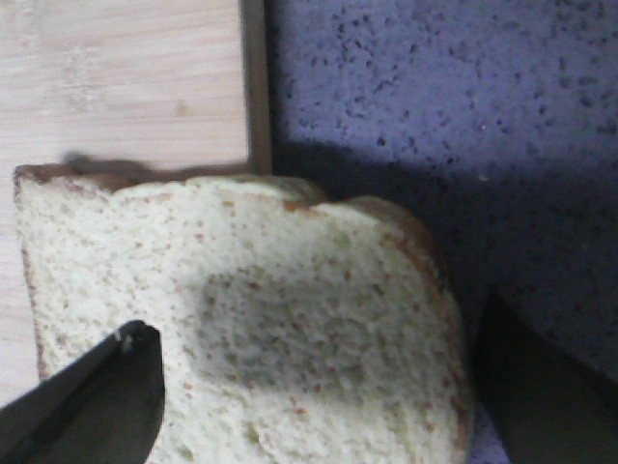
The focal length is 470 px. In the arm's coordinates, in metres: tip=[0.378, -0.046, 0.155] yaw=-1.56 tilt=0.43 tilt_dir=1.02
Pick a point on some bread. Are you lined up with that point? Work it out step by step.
Bread: pixel (242, 320)
Spot straight below the gripper: (338, 328)
Error right in the picture ~ -0.029 m
Error up in the picture ~ -0.001 m
Picture right, in the arm's axes = (cos(yaw), sin(yaw)) = (cos(-1.56), sin(-1.56)) = (0.011, -1.000)
Picture up, in the arm's axes = (-sin(yaw), cos(yaw)) = (1.000, 0.011)
Move = error right * picture right + error up * picture up = -0.029 * (0.011, -1.000) + (-0.001) * (1.000, 0.011) = (-0.001, 0.029) m
Goal = tip + move = (0.378, -0.046) + (-0.001, 0.029) = (0.377, -0.017) m
Distance to move = sqrt((-0.001)**2 + 0.029**2) = 0.029 m
Lined up (within 0.02 m)? 0.029 >= 0.02, so no
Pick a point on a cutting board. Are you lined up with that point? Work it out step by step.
Cutting board: pixel (117, 87)
Spot straight below the gripper: (338, 328)
Error right in the picture ~ -0.079 m
Error up in the picture ~ 0.072 m
Picture right, in the arm's axes = (cos(yaw), sin(yaw)) = (cos(-1.56), sin(-1.56)) = (0.011, -1.000)
Picture up, in the arm's axes = (-sin(yaw), cos(yaw)) = (1.000, 0.011)
Move = error right * picture right + error up * picture up = -0.079 * (0.011, -1.000) + 0.072 * (1.000, 0.011) = (0.071, 0.080) m
Goal = tip + move = (0.378, -0.046) + (0.071, 0.080) = (0.449, 0.034) m
Distance to move = sqrt(0.071**2 + 0.080**2) = 0.107 m
Lined up (within 0.02 m)? 0.107 >= 0.02, so no
